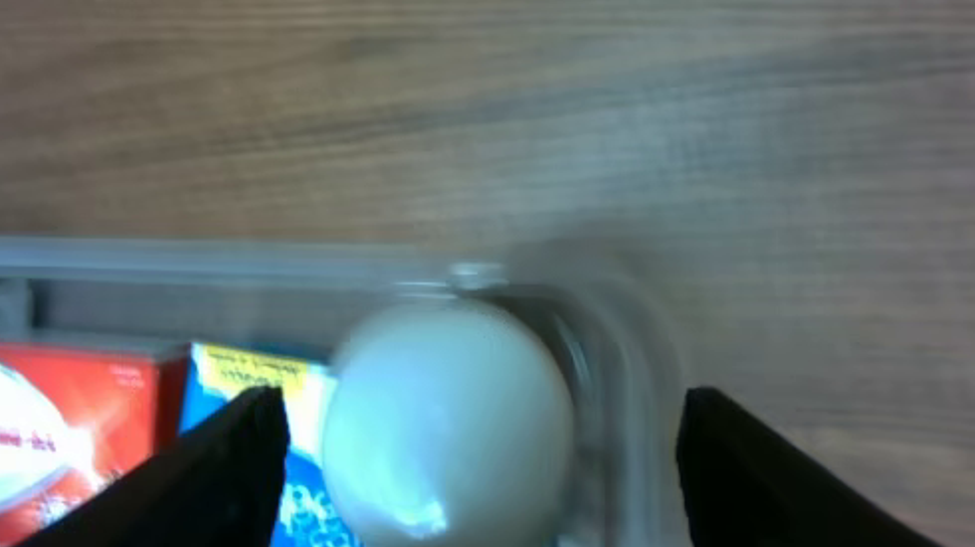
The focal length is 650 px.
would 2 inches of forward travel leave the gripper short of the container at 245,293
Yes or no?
Yes.
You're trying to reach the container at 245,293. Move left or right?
Left.
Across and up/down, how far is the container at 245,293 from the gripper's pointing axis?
Left 3.2 inches, then down 2.2 inches.
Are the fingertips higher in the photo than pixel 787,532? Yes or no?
Yes.
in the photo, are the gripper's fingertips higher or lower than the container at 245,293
Lower.
